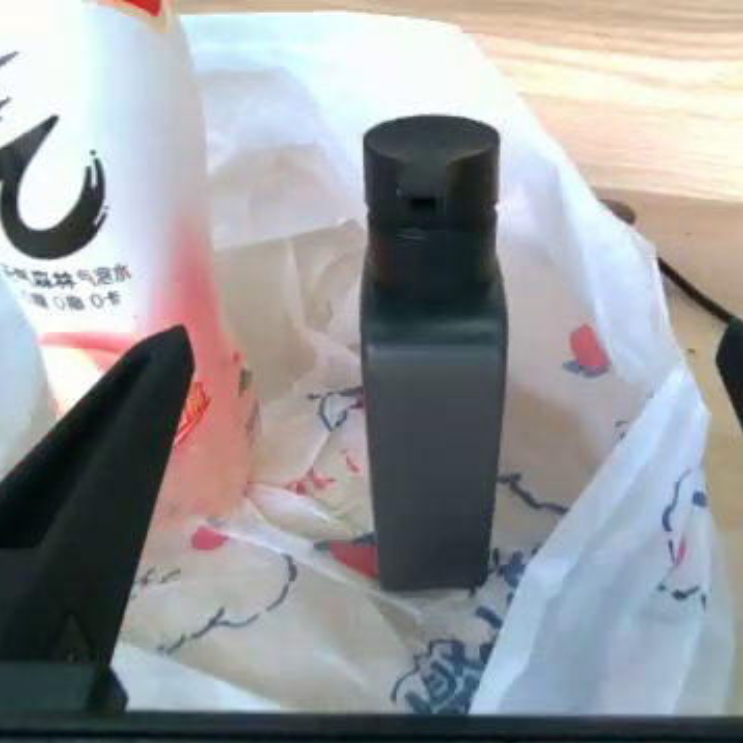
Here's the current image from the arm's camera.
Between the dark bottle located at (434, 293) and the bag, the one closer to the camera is the dark bottle.
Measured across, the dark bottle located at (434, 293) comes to 3.1 centimetres.
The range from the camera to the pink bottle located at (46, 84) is 12.7 centimetres.
